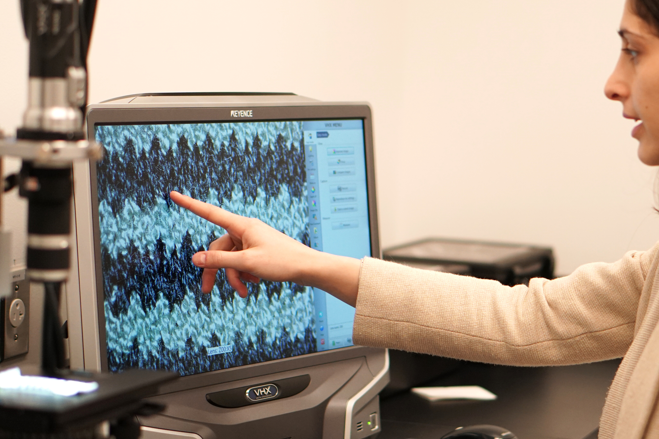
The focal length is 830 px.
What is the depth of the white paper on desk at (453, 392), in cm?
168.0
